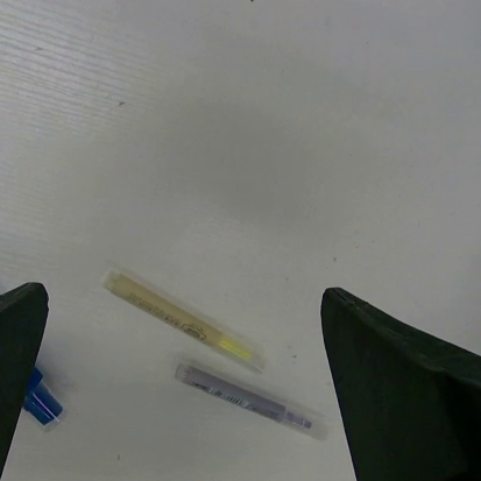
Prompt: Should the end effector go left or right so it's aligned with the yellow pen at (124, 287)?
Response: left

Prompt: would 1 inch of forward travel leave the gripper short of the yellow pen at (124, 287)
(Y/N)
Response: Y

